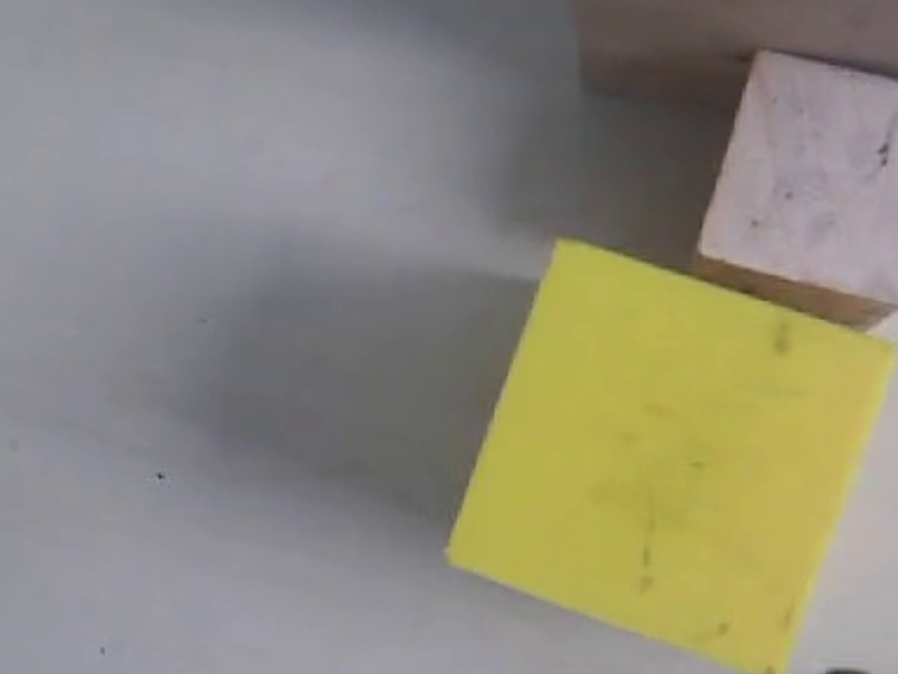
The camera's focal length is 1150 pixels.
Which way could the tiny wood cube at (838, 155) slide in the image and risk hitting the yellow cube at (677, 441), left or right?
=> left
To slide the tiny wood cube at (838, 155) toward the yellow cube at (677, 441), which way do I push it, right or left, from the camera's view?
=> left
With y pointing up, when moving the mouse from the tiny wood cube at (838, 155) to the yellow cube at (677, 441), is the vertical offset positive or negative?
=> negative
